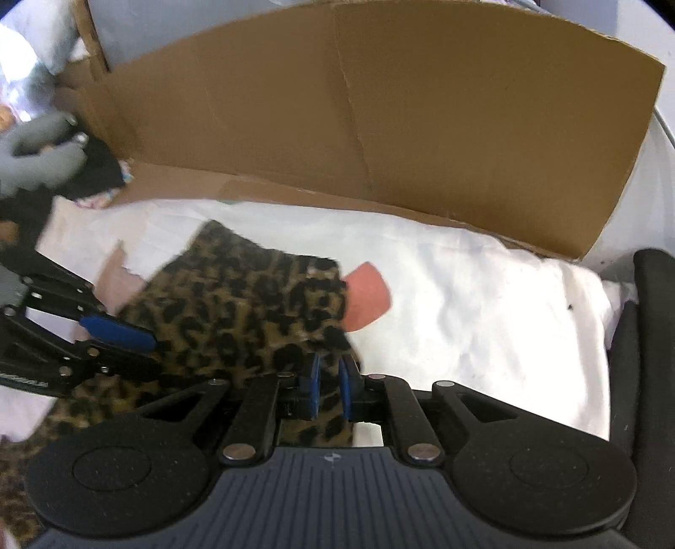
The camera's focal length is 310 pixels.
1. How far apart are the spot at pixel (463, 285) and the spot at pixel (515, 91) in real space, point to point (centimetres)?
13.6 centimetres
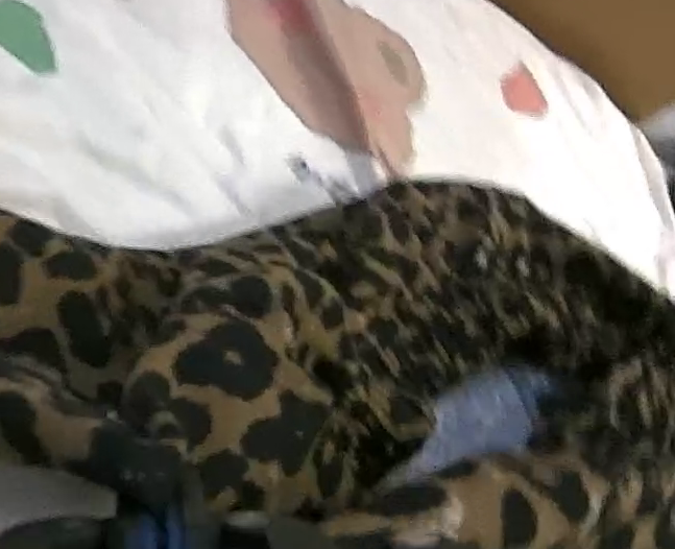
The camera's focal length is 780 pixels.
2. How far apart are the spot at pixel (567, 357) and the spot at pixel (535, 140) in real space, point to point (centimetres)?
23.7 centimetres
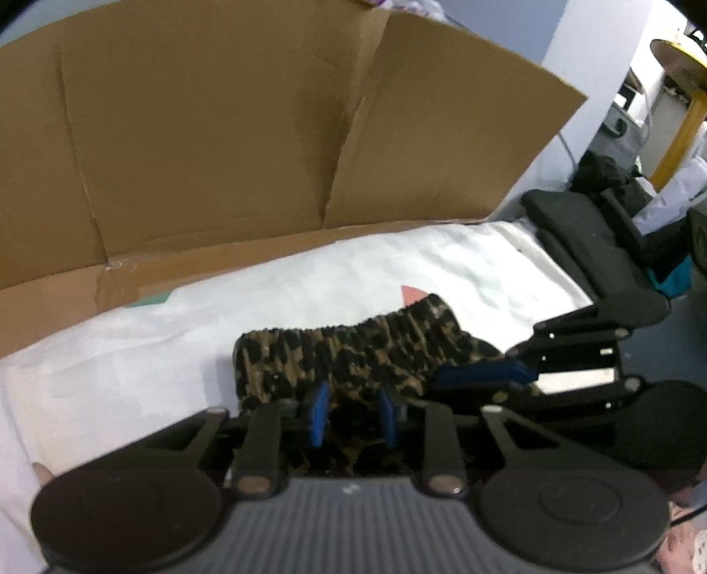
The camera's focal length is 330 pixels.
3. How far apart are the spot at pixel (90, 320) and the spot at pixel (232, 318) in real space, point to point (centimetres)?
10.4 centimetres
